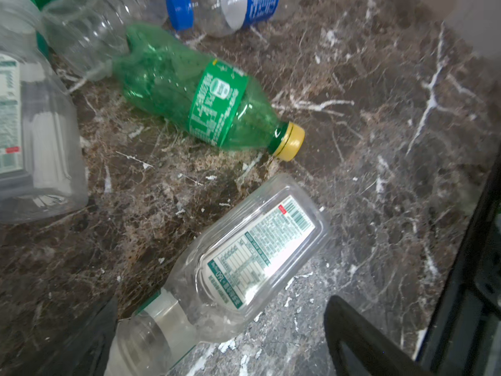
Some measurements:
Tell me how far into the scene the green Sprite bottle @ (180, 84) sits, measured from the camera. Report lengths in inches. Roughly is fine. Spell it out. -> six inches
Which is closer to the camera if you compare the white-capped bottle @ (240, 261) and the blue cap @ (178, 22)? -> the white-capped bottle
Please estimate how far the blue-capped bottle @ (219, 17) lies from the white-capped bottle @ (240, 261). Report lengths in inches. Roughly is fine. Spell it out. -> nine inches
